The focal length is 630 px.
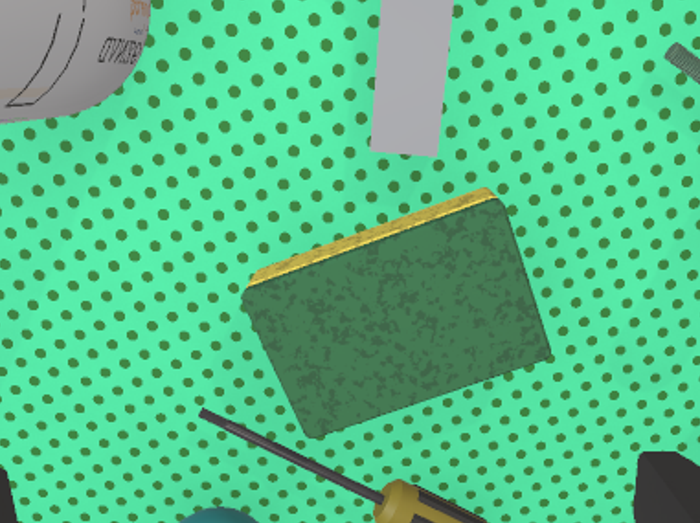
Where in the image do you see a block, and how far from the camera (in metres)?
(414, 44), 0.184 metres

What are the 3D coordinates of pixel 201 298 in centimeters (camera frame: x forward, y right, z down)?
(22.3, -5.1, 1.3)

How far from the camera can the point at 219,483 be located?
24.5 centimetres

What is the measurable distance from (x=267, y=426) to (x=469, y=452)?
77 mm

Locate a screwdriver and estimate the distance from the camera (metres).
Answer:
(401, 511), 0.223 metres

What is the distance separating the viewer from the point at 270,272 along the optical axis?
20.6 cm

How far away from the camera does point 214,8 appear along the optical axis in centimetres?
19.7

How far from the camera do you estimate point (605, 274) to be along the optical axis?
214mm

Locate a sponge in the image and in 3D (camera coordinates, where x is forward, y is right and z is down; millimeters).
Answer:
(397, 314), at (194, 15, 17)

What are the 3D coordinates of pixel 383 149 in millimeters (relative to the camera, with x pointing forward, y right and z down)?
(193, 11, -35)

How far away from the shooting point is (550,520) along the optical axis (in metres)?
0.244

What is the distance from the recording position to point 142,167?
212mm

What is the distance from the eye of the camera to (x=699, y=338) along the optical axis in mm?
219

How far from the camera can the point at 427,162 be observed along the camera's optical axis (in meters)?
0.206
